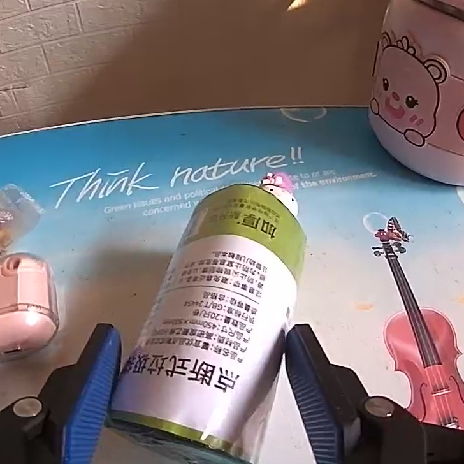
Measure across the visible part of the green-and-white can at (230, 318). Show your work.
True size ~ 4.2 cm
Edges: (155, 298), (286, 333)
Apparent size = sqrt((286 - 155)**2 + (333 - 298)**2) = 136 px
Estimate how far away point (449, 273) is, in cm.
16.5
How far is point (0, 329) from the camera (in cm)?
13.6
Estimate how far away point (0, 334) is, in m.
0.14
